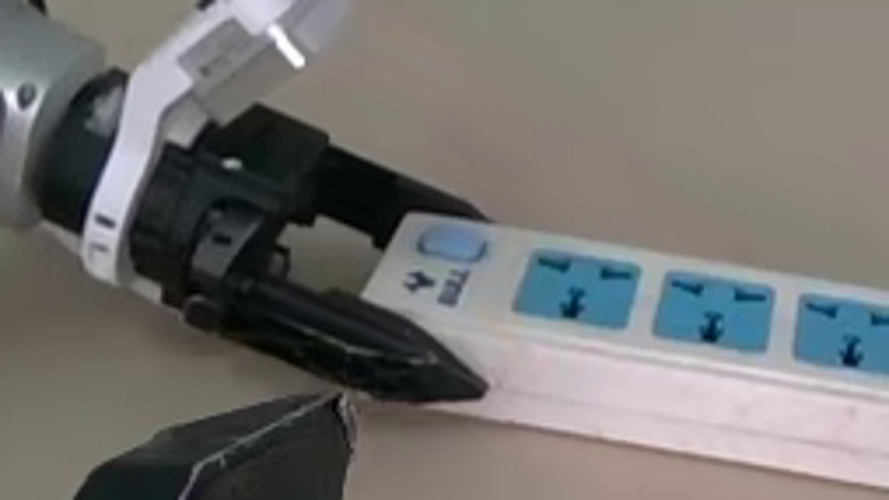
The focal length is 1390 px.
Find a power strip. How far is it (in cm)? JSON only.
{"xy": [614, 344], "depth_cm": 40.0}
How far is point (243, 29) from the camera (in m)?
0.379
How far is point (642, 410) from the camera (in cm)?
40.5
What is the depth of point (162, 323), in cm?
43.3
